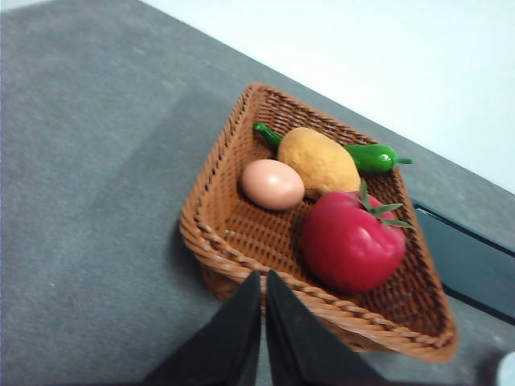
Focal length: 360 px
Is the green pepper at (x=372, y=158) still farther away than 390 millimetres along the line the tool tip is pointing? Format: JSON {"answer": false}
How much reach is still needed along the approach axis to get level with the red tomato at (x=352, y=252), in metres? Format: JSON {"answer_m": 0.120}
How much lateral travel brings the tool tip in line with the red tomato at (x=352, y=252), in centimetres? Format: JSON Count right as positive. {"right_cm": 6.2}
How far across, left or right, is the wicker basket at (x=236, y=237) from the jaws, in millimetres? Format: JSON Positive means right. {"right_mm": -22}
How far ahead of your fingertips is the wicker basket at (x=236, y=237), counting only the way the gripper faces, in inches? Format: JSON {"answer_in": 6.2}
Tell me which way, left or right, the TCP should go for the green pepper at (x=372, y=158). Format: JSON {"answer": "right"}
